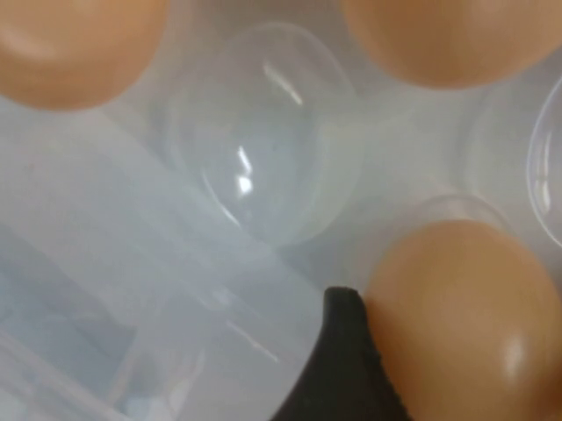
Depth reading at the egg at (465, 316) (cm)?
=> 10.1
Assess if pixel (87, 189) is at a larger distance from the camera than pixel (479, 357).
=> yes
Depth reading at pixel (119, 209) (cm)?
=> 14.2
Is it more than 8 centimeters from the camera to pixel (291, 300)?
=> yes
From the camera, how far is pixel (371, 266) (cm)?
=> 13.7
